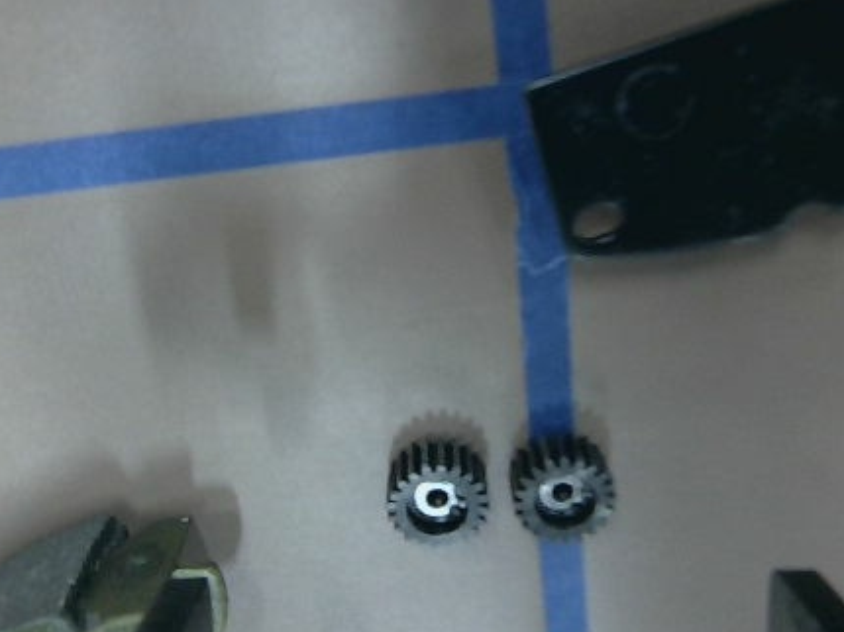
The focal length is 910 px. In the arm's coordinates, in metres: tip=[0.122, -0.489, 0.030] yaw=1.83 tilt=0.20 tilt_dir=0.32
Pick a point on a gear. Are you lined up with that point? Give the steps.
Gear: pixel (562, 483)
Where the gripper would land: (471, 490)
Offset right in the image ≈ 0.020 m
Offset up in the image ≈ 0.000 m
Image right, in the arm's axes = (cos(yaw), sin(yaw)) = (cos(1.83), sin(1.83)) = (-0.256, 0.967)
Image up, in the arm's axes = (-sin(yaw), cos(yaw)) = (-0.967, -0.256)
Move = offset right × image right + offset up × image up = 0.020 × (-0.256, 0.967) + 0.000 × (-0.967, -0.256) = (-0.005, 0.019) m
New position = tip + move = (0.122, -0.489) + (-0.005, 0.019) = (0.117, -0.470) m
Distance to move = √((-0.005)² + 0.019²) = 0.01965 m
Lined up (within 0.02 m)? 0.01965 < 0.02, so yes
